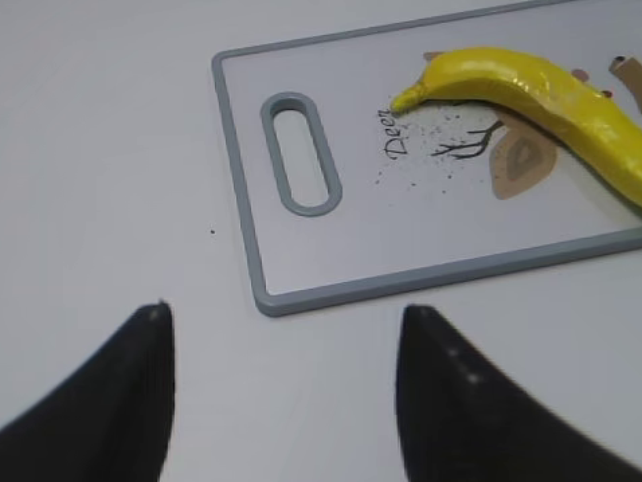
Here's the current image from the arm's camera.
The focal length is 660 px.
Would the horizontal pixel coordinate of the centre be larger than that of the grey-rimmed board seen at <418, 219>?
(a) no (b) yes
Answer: a
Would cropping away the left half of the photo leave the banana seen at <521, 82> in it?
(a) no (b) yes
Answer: b
